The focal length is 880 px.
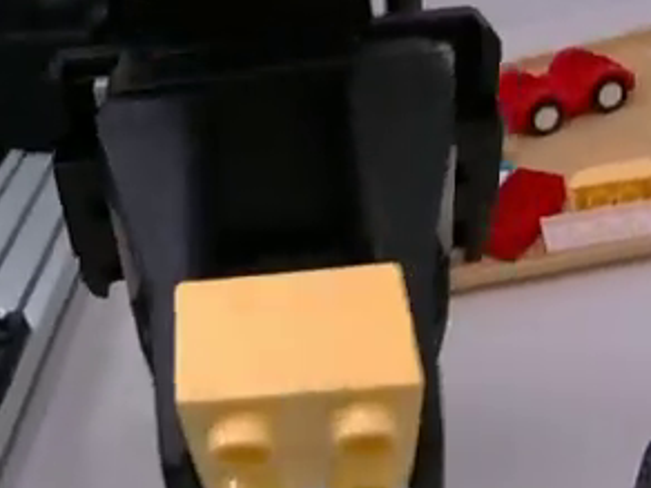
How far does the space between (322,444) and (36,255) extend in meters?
0.555

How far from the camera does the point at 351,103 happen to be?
172 millimetres

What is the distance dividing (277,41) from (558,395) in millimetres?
324

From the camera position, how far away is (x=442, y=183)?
0.523 feet

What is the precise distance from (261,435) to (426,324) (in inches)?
1.58

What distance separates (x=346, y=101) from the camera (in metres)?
0.175

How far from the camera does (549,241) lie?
53.1 cm

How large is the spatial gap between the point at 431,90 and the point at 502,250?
1.250ft

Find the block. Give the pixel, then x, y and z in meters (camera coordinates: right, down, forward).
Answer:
(302, 357), at (-0.003, 0.015, 0.116)

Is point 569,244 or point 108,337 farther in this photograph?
point 108,337

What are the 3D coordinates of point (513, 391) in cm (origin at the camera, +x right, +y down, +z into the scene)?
(9.3, 7.3, 46.4)

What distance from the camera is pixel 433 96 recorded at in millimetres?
169

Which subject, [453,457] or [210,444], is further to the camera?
[453,457]

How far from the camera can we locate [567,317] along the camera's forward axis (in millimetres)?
498

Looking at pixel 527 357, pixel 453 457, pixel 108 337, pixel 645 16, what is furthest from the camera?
pixel 645 16

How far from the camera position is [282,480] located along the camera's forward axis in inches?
4.84

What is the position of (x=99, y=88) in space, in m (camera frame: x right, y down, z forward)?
(-0.050, -0.035, 0.188)

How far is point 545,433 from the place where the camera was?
1.442 feet
